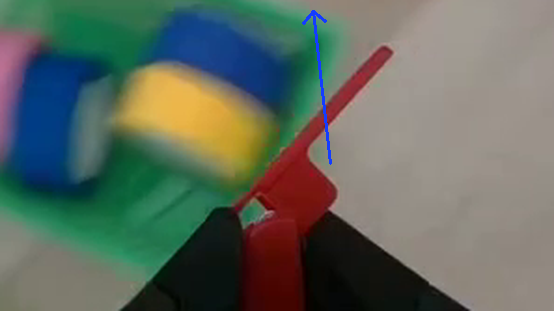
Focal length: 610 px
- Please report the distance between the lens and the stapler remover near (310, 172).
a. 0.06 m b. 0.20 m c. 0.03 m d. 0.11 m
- d. 0.11 m
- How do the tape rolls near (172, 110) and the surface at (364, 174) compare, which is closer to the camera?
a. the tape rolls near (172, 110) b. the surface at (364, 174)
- a. the tape rolls near (172, 110)
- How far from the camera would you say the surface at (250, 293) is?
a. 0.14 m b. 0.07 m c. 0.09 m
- c. 0.09 m
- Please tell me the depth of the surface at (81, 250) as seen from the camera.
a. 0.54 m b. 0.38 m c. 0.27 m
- c. 0.27 m
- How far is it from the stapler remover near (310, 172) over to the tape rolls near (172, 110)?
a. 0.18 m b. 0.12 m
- b. 0.12 m
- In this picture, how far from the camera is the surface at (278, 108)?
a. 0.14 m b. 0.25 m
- b. 0.25 m
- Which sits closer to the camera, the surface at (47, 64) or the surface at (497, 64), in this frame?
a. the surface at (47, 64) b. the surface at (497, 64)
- a. the surface at (47, 64)
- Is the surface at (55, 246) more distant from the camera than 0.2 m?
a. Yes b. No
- a. Yes
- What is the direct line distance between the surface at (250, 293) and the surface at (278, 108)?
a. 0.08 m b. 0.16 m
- b. 0.16 m
